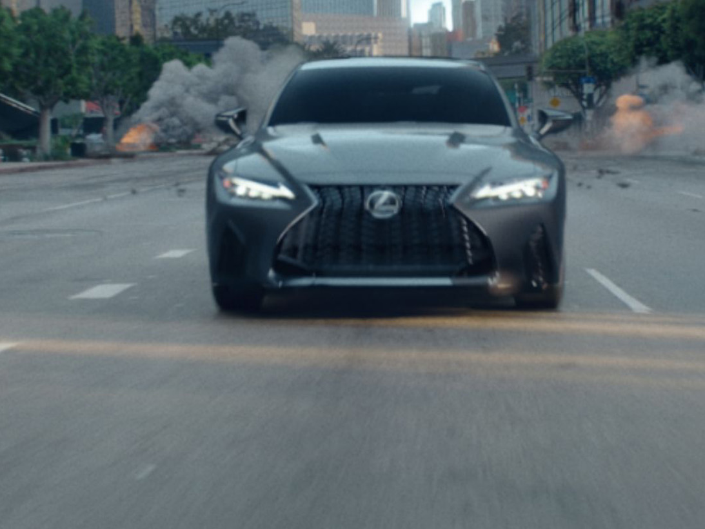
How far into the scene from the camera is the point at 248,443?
17.7 ft

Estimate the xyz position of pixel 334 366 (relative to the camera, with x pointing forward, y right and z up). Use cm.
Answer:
(703, -9, -49)

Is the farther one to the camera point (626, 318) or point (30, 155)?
point (30, 155)

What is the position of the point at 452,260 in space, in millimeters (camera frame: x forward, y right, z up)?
(7929, 545, 23)

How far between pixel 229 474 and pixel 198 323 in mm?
3656

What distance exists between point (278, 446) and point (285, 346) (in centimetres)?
233

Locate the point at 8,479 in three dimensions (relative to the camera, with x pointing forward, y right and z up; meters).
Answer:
(4.91, -1.15, -0.72)

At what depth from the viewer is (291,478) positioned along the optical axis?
16.0ft

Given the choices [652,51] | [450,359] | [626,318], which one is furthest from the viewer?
[652,51]

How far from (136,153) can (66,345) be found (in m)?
67.9

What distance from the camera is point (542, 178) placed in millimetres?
8207

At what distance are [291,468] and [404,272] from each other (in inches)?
117

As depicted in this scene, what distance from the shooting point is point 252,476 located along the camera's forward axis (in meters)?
4.91

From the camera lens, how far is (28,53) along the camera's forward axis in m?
58.3

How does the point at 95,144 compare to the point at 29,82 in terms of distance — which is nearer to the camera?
the point at 29,82

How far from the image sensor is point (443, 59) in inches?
420

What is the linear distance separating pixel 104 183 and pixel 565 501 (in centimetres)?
2934

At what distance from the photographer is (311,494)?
4682 millimetres

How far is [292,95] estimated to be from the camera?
995 centimetres

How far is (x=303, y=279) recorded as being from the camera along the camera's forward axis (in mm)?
7925

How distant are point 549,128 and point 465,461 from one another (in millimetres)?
5625

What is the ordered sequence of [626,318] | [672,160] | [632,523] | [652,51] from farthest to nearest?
1. [652,51]
2. [672,160]
3. [626,318]
4. [632,523]

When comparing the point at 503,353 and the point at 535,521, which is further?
the point at 503,353
